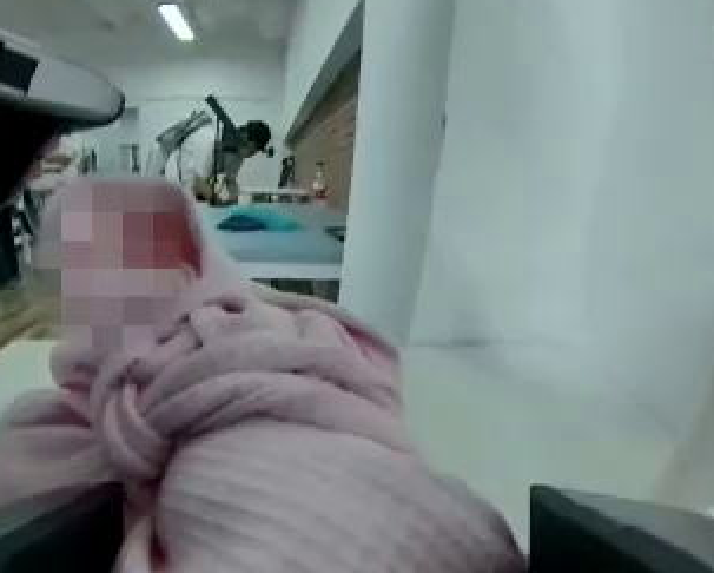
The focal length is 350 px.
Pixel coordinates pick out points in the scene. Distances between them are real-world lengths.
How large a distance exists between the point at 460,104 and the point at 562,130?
111mm

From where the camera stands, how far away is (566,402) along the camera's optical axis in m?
0.28

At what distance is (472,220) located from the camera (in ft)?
1.09

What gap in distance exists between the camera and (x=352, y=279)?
2.224 ft

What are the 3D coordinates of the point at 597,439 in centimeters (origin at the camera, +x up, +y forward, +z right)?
(-11.4, 24.0, 19.1)

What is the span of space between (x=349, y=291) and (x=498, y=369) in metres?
0.41

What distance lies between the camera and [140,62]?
3.39 meters

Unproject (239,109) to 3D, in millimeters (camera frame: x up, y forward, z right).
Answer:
(2096, 3845, -1329)

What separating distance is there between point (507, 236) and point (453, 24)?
0.657 ft

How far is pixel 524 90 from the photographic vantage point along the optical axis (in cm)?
30.3

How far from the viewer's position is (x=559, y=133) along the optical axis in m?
0.32

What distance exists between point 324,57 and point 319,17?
0.36 meters

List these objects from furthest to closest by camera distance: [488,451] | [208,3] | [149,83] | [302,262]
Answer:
[149,83] → [208,3] → [302,262] → [488,451]

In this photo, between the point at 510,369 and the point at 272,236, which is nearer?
the point at 510,369

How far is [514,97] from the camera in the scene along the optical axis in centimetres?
30.4

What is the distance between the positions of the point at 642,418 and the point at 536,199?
0.23 m

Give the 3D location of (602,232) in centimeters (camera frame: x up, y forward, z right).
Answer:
(6.2, 34.9, 26.2)

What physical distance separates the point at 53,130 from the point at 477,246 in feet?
1.16

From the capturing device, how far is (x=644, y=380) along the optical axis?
11.41 inches

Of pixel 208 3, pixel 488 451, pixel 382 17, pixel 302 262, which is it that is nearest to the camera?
pixel 488 451

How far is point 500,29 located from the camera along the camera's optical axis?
0.927 ft

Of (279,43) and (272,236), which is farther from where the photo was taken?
(279,43)

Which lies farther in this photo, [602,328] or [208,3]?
[208,3]
